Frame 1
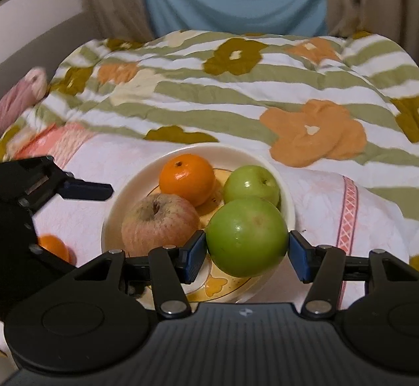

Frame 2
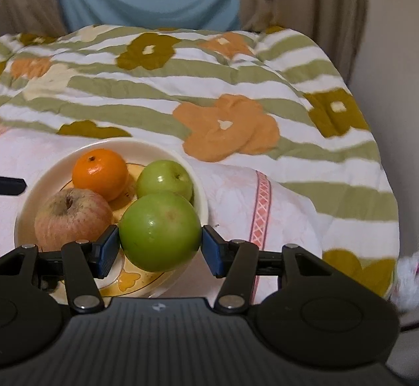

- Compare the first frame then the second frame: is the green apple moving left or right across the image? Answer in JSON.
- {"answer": "left"}
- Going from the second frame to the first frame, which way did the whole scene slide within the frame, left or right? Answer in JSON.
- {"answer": "right"}
